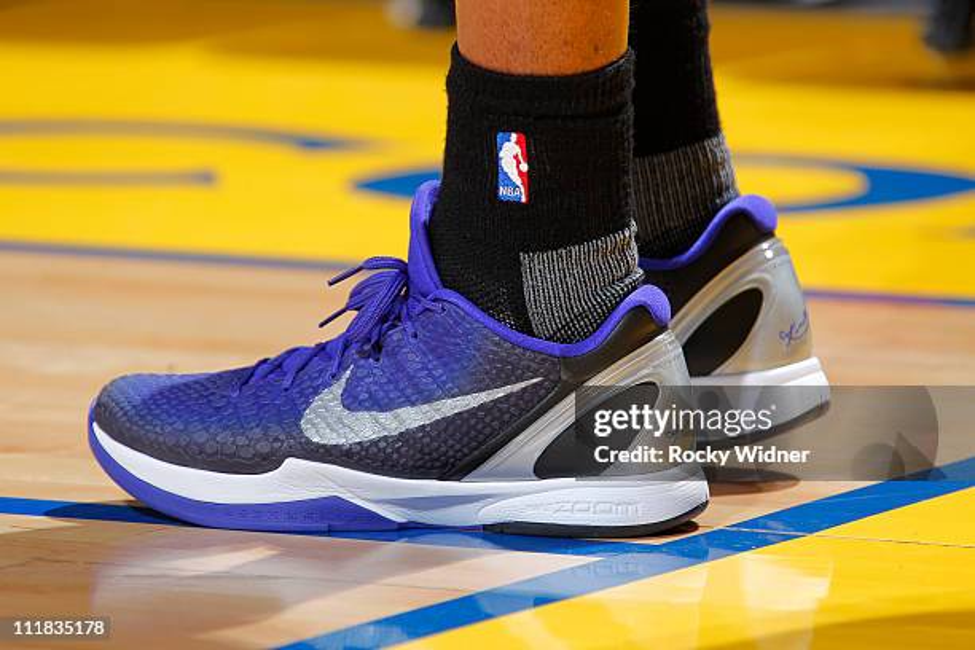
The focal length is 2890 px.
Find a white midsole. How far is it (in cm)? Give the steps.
Pixel: (432, 494)
Endpoints: (102, 446), (700, 504)
Apparent size = √((700 - 102)² + (504 - 446)²) = 601 px
Actual size ≈ 30.7 cm
Distance = focal length × actual size / apparent size = 2890 × 30.7 / 601 = 147.6 cm
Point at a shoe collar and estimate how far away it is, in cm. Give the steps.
Pixel: (521, 340)
Endpoints: (410, 250), (665, 324)
Apparent size = √((665 - 410)² + (324 - 250)²) = 266 px
Actual size ≈ 13.7 cm
Distance = focal length × actual size / apparent size = 2890 × 13.7 / 266 = 148.8 cm
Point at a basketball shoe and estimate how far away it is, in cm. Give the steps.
Pixel: (405, 422)
Endpoints: (90, 437), (687, 379)
Apparent size = √((687 - 90)² + (437 - 379)²) = 600 px
Actual size ≈ 30.8 cm
Distance = focal length × actual size / apparent size = 2890 × 30.8 / 600 = 148.4 cm
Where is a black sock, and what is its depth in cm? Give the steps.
Pixel: (542, 204)
Endpoints: (536, 77), (542, 335)
Apparent size = √((542 - 536)² + (335 - 77)²) = 258 px
Actual size ≈ 13.1 cm
Distance = focal length × actual size / apparent size = 2890 × 13.1 / 258 = 146.7 cm
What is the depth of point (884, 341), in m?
1.938
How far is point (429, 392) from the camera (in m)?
1.476
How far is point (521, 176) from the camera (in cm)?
145.2
